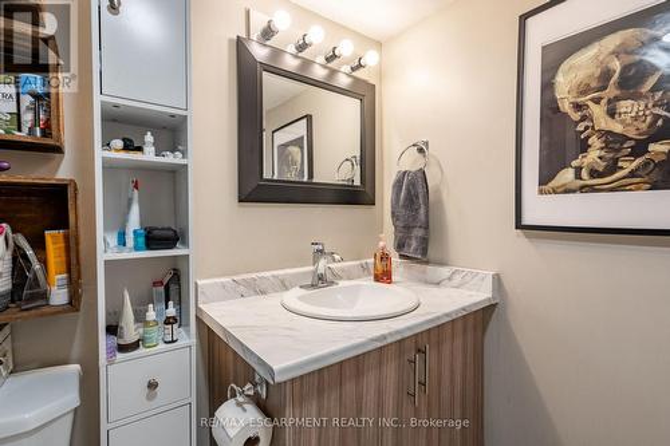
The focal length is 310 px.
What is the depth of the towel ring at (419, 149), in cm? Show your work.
Edge pixels: (397, 158), (428, 158)
Physical span ≈ 14.8 cm
Apparent span = 428 - 397 = 31 px
Distance = focal length × physical span / apparent span = 310 × 14.8 / 31 = 148.0 cm
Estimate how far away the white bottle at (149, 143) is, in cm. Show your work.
Edge pixels: (148, 131), (149, 156)
Physical span ≈ 7.9 cm
Apparent span = √((149 - 148)² + (156 - 131)²) = 25 px
Distance = focal length × physical span / apparent span = 310 × 7.9 / 25 = 98.0 cm
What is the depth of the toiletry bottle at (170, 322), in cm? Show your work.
Edge pixels: (171, 300), (170, 343)
Physical span ≈ 13.5 cm
Apparent span = √((171 - 170)² + (343 - 300)²) = 43 px
Distance = focal length × physical span / apparent span = 310 × 13.5 / 43 = 97.3 cm
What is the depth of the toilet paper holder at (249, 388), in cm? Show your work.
Edge pixels: (227, 388), (267, 388)
Physical span ≈ 10.6 cm
Apparent span = 267 - 227 = 40 px
Distance = focal length × physical span / apparent span = 310 × 10.6 / 40 = 82.2 cm
